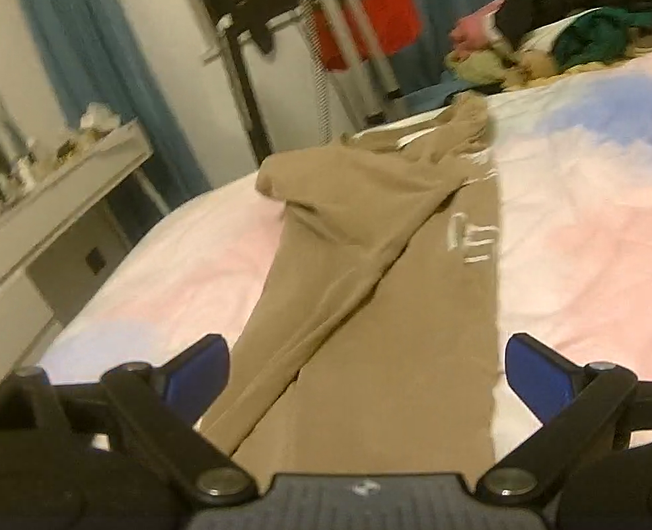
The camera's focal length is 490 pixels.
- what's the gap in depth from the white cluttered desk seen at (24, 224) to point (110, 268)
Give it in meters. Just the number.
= 0.79
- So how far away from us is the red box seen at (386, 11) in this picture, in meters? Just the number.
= 1.16
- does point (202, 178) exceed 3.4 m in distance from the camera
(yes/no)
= No.
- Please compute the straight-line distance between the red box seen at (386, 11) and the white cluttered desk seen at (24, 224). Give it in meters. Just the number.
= 1.18
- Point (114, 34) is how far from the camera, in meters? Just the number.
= 1.68
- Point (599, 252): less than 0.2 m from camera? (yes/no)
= No.
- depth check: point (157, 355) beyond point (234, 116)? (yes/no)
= No.
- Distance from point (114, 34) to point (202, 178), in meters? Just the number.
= 0.73
